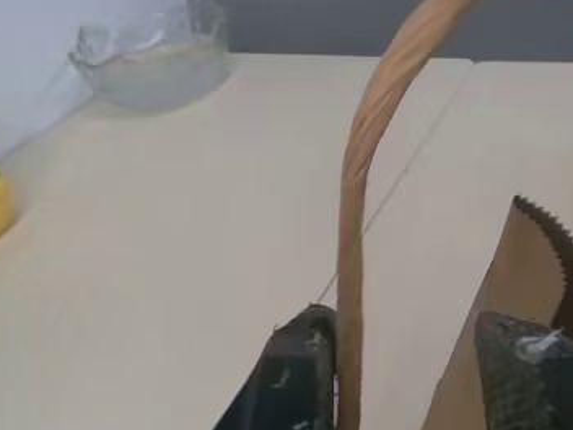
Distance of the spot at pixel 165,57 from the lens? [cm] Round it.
65 cm
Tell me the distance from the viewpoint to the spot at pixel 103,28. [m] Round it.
0.73 m
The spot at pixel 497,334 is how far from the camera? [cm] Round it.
8 cm
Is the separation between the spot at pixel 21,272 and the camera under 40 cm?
no
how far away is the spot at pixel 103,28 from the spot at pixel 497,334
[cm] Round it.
72 cm
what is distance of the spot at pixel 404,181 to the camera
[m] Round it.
0.47 m
